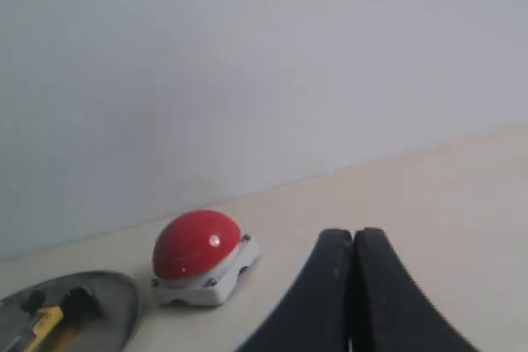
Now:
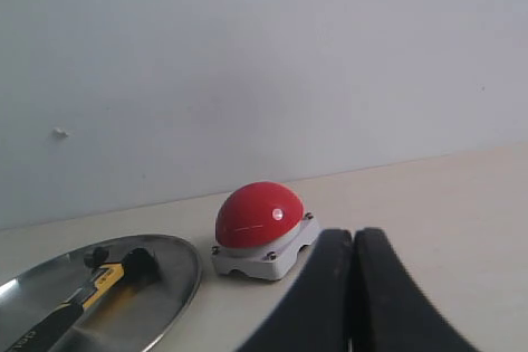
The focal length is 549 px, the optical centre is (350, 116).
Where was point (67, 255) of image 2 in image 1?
[0, 303]
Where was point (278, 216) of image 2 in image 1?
[215, 242]
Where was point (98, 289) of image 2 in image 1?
[37, 335]
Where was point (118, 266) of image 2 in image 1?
[56, 309]
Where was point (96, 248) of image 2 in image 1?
[32, 292]
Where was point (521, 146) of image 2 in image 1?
[444, 147]
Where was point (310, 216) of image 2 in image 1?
[248, 237]
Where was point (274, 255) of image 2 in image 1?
[214, 281]
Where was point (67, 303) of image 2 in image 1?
out of view
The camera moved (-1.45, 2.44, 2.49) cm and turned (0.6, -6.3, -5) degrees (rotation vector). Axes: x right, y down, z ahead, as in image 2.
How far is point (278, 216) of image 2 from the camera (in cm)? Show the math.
Same point in image 1: (215, 242)
Lens distortion: small
With the camera's turn undone = (215, 242) rotated by (-0.6, 6.3, 5) degrees = (267, 236)
Parallax in y = 236 - 216 = 20 px
Pixels from centre = 236 - 116 = 120 px
Depth = (focal length · move down - pixels from centre · move ahead) / parallax = (549 · 2.44 - 120 · 2.49) / 20 = (1339.56 - 298.8) / 20 = 1040.76 / 20 = 52.0 cm
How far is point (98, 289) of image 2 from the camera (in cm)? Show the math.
Same point in image 1: (37, 335)
Lens distortion: small
With the camera's turn undone = (37, 335) rotated by (-0.6, 6.3, 5) degrees = (95, 305)
Parallax in y = 305 - 289 = 16 px
Pixels from centre = 305 - 116 = 189 px
Depth = (focal length · move down - pixels from centre · move ahead) / parallax = (549 · 2.44 - 189 · 2.49) / 16 = (1339.56 - 470.61) / 16 = 868.95 / 16 = 54.3 cm
